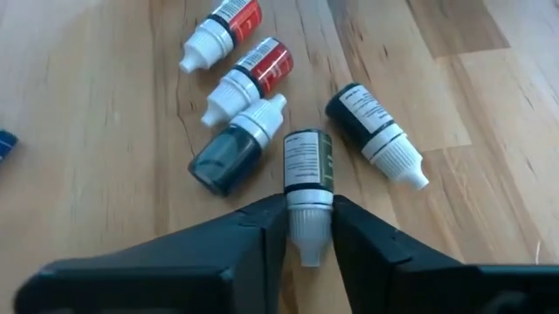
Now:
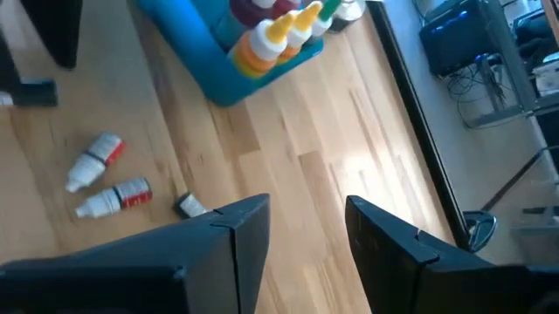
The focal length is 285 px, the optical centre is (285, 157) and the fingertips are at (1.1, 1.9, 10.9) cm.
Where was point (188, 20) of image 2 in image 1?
out of view
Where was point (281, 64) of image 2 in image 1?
out of view
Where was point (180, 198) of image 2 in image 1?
[341, 91]
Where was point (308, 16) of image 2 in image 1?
out of view
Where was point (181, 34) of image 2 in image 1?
out of view
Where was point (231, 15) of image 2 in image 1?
out of view
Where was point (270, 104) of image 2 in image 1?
out of view
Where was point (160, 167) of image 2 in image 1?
[314, 57]
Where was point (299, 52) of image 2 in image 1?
out of view
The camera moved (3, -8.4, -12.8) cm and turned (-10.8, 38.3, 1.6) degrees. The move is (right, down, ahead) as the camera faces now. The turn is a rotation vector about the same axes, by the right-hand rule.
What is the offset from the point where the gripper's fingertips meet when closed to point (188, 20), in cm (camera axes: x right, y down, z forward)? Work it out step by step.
In image 1: out of view, so can't triangulate
Estimated depth ≈ 22.5 cm
Right of the camera ≈ -7.8 cm
Down from the camera ≈ -10.9 cm
Offset = (right, down, depth) - fingertips = (-7.8, -10.9, 22.5) - (1.1, 1.9, 10.9) = (-8.9, -12.8, 11.6) cm
Would closing now pinch that exact spot? no
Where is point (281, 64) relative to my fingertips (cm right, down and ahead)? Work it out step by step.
In image 1: out of view, so can't triangulate
Estimated depth ≈ 26.3 cm
Right of the camera = (x - centre x) * depth / focal length = (281 - 285) * 26.3 / 285 = -0.4 cm
Down from the camera = (y - centre y) * depth / focal length = (64 - 157) * 26.3 / 285 = -8.6 cm
Offset = (right, down, depth) - fingertips = (-0.4, -8.6, 26.3) - (1.1, 1.9, 10.9) = (-1.5, -10.5, 15.4) cm
Would closing now pinch that exact spot? no
